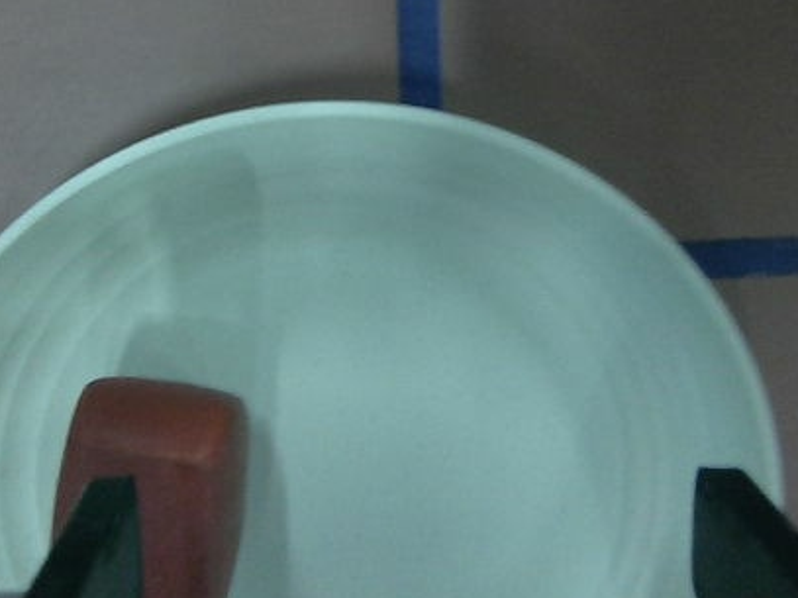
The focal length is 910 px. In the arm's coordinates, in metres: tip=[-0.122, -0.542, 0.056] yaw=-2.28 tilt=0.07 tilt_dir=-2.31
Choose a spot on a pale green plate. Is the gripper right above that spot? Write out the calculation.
Pale green plate: at (487, 373)
Going straight down, the gripper lands at: (376, 385)
Offset right in the image ≈ 0.027 m
Offset up in the image ≈ 0.002 m
Image right, in the arm's axes = (cos(yaw), sin(yaw)) = (cos(-2.28), sin(-2.28)) = (-0.651, -0.759)
Image up, in the arm's axes = (-sin(yaw), cos(yaw)) = (0.759, -0.651)
Move = offset right × image right + offset up × image up = 0.027 × (-0.651, -0.759) + 0.002 × (0.759, -0.651) = (-0.016, -0.022) m
Target = tip + move = (-0.122, -0.542) + (-0.016, -0.022) = (-0.138, -0.564) m
Length of the move = √((-0.016)² + (-0.022)²) = 0.027 m
Lined up (within 0.02 m)? 0.027 ≥ 0.02, so no
